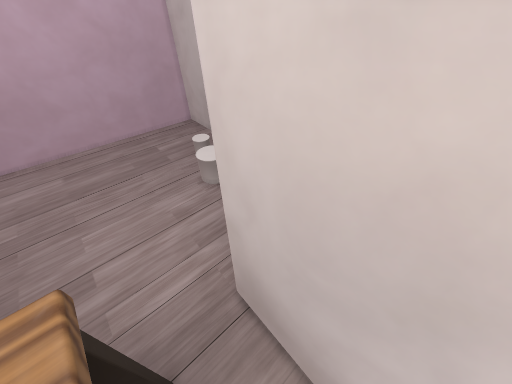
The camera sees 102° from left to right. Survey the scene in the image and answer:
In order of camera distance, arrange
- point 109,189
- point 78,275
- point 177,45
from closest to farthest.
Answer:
point 78,275
point 109,189
point 177,45

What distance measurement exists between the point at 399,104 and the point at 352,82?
5.5cm

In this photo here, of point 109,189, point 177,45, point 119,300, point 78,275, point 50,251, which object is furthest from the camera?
point 177,45

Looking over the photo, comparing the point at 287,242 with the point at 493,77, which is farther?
the point at 287,242

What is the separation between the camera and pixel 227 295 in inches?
44.68

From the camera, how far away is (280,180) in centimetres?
40.6

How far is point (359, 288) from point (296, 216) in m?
0.169

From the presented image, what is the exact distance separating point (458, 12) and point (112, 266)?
1632 millimetres

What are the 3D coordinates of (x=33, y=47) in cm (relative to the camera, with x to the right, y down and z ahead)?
(-190.0, -123.4, 177.4)

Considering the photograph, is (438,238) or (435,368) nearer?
(438,238)

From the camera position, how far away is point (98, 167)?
2102mm

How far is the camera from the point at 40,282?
120.2cm

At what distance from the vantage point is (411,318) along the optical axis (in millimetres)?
317

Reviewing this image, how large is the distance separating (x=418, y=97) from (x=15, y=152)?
3075mm

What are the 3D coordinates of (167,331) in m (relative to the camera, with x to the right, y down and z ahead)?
(-0.430, 0.678, 1.009)

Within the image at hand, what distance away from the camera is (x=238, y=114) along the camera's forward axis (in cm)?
41.2

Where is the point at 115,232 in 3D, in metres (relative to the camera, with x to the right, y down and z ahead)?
(-0.996, 0.287, 1.472)

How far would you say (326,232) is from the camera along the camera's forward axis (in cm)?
37.4

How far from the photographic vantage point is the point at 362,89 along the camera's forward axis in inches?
8.90

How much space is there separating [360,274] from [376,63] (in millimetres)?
314

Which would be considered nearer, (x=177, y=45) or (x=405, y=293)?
(x=405, y=293)

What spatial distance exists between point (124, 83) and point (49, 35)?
625 mm

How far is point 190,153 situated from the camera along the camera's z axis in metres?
2.291
